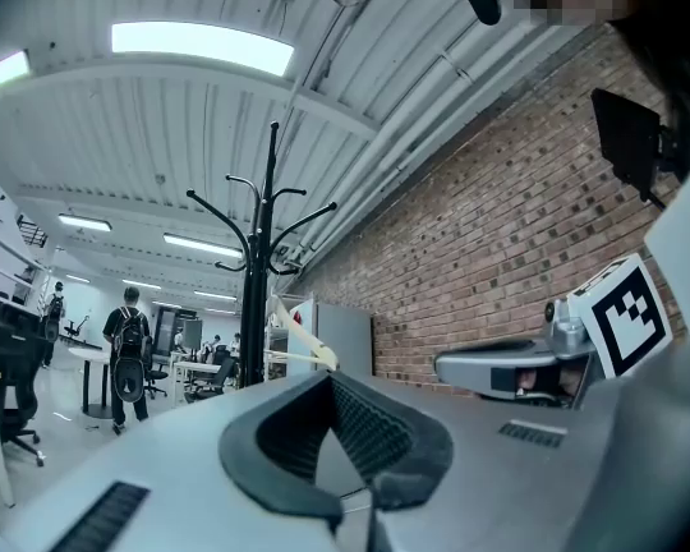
What's the range from the camera to point x=235, y=184? No need to be exact. Say it as you would aloud. -> One hundred ninety-three centimetres
What's the distance to point x=381, y=110 from the camera position? No need to be exact. Say it as you would aloud. -> One hundred thirty-three centimetres
In three-dimensional space, how far apart are point x=375, y=228 and point x=235, y=184? No need to be exact. Say it as you would aloud. -> One hundred sixty-seven centimetres
In this photo, does point x=375, y=228 lie less than 250 centimetres from the point the shot was taken from? -> Yes
depth check: point x=222, y=129 vs point x=308, y=233, which is farther -> Point x=308, y=233
Depth to point x=306, y=118, please. No need to be exact. Say it as you would aloud. -> One hundred thirty-seven centimetres
In this picture, how far from the camera is point x=447, y=191? No need to be exact. Say it as you would aloud. -> One hundred twenty-three centimetres
